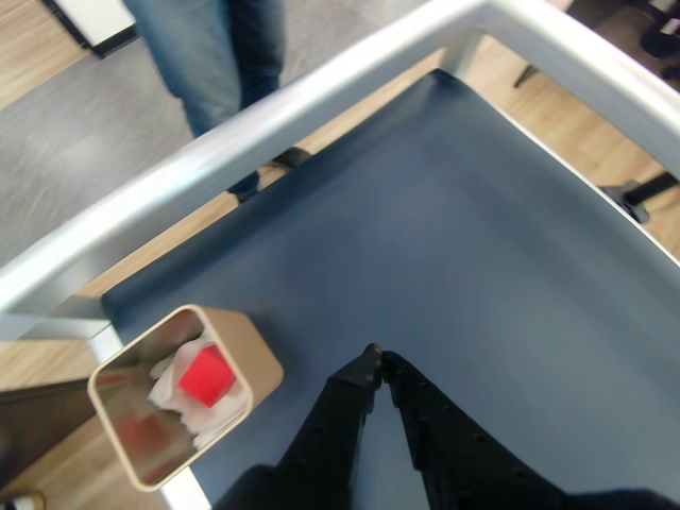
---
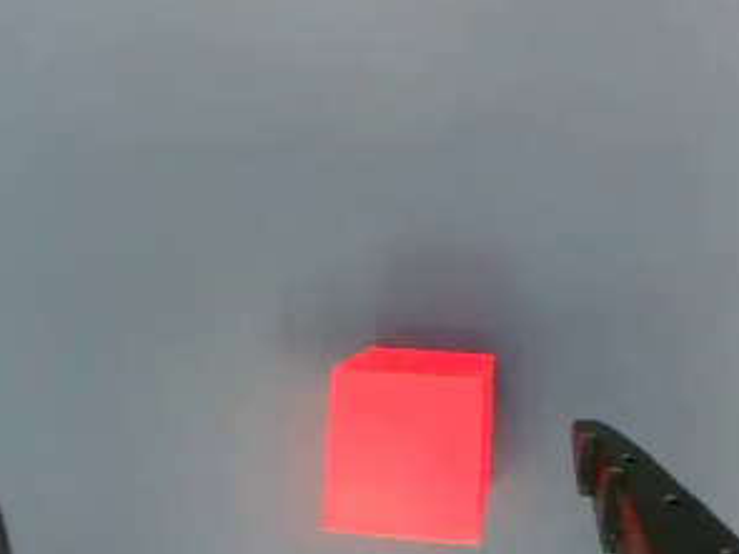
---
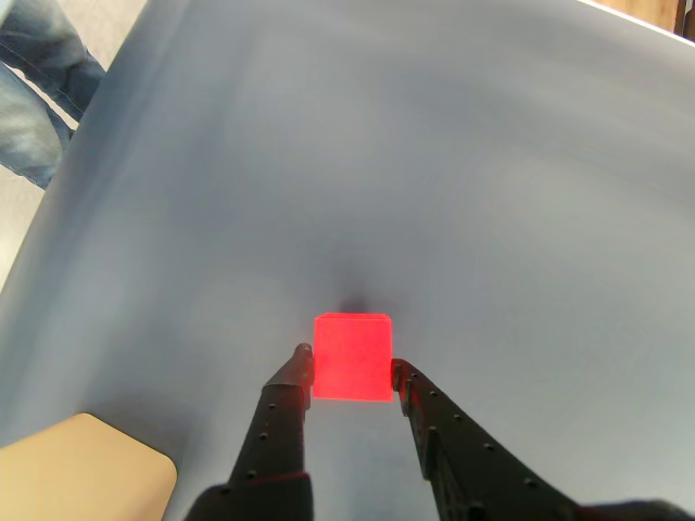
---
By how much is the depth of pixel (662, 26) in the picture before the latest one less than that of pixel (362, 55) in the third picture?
4.2 cm

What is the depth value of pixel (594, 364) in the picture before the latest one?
16.3 cm

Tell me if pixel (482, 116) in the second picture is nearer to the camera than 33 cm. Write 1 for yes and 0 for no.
1

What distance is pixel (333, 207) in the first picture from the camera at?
23.0 cm

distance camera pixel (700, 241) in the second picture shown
15.5 cm

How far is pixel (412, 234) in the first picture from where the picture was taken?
22.0 cm

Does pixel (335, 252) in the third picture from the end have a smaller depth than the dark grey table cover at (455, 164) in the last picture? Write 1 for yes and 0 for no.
0

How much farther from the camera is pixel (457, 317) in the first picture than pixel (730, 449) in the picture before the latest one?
4.3 cm

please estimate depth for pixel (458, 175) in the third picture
18.5 cm

